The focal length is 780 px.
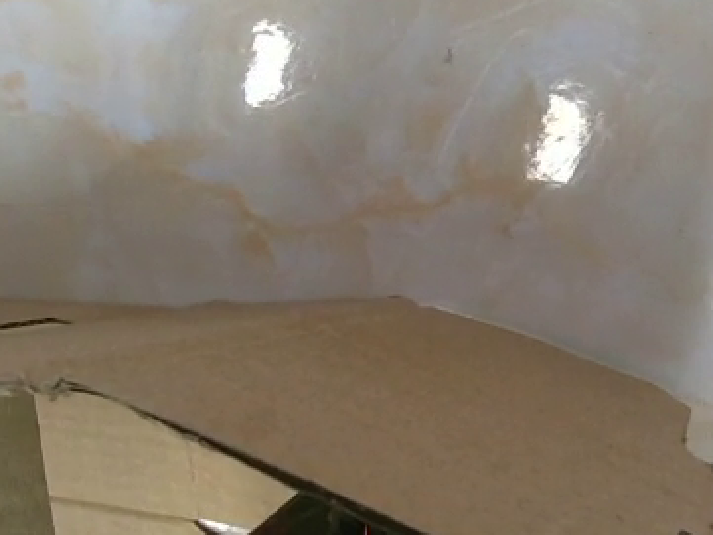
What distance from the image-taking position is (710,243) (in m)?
0.119

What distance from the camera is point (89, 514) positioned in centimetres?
17.7

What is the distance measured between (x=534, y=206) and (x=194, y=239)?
0.069m

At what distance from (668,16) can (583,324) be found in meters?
0.049

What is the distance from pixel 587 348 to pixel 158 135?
0.300 feet

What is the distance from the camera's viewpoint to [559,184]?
12.7cm

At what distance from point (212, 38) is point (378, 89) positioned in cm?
3.4

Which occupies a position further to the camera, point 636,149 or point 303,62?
point 303,62

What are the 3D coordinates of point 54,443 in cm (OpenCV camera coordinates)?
(-6.9, 4.0, 17.5)

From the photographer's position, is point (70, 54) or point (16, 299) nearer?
point (70, 54)

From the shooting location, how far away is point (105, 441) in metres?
0.171

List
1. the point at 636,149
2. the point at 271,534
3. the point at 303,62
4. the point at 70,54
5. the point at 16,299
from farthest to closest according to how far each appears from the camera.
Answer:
the point at 16,299 > the point at 70,54 > the point at 303,62 > the point at 636,149 > the point at 271,534

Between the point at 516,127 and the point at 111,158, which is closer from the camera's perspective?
the point at 516,127

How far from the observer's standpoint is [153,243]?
0.533 feet

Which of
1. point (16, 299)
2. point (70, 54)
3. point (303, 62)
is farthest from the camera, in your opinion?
point (16, 299)

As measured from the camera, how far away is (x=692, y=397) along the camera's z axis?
0.406ft

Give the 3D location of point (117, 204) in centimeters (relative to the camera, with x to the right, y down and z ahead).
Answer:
(-4.9, -1.3, 16.4)

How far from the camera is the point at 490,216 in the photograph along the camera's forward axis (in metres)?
0.132

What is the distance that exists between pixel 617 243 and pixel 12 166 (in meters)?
0.128

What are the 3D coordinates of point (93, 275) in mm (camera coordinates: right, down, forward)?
(-57, 2, 171)

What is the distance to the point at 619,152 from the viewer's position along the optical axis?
122 millimetres

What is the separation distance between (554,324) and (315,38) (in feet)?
0.212

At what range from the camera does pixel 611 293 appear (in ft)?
0.414
